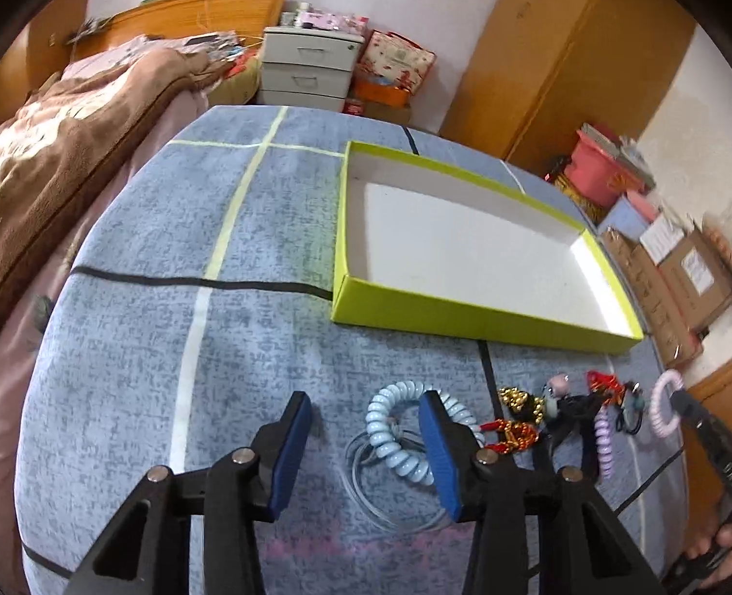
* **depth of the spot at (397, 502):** 0.104 meters.
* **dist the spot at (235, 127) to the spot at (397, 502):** 0.342 meters.
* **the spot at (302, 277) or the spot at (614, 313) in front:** The spot at (302, 277).
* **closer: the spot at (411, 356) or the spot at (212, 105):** The spot at (411, 356).
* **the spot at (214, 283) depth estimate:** 0.143 meters.
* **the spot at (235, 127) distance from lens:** 0.256 meters.
